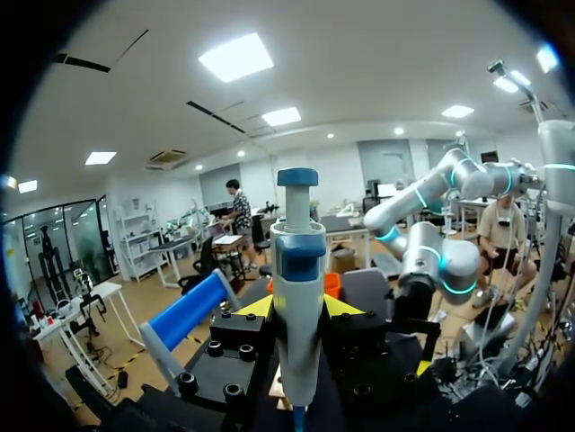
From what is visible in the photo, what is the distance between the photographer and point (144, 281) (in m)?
3.029

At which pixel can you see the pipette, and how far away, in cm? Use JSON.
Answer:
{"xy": [296, 261], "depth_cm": 7.3}

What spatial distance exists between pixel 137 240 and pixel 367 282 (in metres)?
4.747

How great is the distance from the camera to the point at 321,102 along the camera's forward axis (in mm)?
2615

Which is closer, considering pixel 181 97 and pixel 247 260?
pixel 181 97

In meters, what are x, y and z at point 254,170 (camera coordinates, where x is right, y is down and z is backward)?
(-1.307, -1.693, -5.606)

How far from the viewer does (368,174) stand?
5167 millimetres

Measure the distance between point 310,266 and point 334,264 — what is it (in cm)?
257.7

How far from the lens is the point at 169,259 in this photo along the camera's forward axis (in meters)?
4.167

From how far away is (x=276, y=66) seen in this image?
1.521 m

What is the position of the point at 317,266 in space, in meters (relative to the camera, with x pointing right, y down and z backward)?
(0.008, 0.017, -0.075)

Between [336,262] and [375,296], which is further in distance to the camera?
[336,262]

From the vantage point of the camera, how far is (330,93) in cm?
231.9

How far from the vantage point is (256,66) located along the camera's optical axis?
1.395m

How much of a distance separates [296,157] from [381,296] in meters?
5.138

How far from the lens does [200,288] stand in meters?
0.401

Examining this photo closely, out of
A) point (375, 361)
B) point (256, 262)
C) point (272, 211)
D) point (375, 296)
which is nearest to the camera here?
point (375, 361)

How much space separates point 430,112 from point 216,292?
457.7 cm
